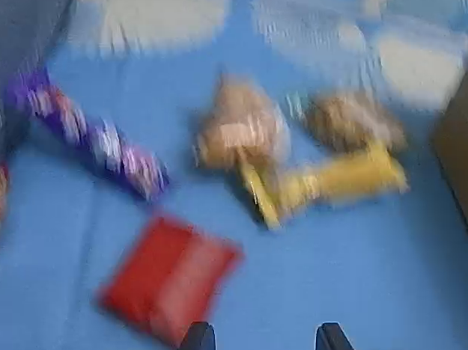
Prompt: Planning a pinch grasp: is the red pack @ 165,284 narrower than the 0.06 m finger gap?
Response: yep

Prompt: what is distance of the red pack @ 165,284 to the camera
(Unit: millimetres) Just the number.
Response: 266

